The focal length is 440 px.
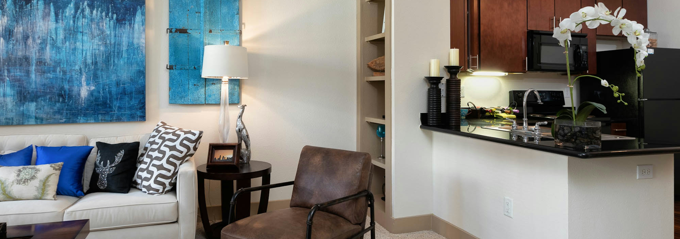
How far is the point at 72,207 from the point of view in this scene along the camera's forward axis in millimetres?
2380

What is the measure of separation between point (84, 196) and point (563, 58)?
4.14 metres

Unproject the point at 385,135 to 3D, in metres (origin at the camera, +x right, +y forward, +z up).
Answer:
(0.35, 3.48, -0.12)

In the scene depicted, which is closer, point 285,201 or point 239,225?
point 239,225

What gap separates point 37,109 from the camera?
3.04 metres

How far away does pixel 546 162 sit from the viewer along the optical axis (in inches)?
92.7

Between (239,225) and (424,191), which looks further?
(424,191)

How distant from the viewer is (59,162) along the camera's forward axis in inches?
103

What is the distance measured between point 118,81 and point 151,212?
125cm

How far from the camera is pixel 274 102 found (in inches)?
144

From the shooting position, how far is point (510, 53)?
4.07 metres

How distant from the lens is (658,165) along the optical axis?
2340 millimetres

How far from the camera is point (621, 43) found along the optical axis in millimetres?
4933

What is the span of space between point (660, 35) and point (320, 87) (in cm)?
352

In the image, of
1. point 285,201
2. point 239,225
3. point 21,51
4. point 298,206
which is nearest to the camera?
point 239,225

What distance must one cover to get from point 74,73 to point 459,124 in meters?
2.81

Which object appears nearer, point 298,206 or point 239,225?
point 239,225

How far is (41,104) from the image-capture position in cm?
304

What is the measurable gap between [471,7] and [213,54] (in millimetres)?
2246

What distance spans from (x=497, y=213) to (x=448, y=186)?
0.53 meters

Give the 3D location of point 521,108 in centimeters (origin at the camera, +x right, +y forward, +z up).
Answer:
(174, 441, 10)

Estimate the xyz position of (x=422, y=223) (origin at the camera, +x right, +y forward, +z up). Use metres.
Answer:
(0.61, 3.35, -0.79)

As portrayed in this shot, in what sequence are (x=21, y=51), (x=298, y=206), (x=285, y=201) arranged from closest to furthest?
(x=298, y=206), (x=21, y=51), (x=285, y=201)
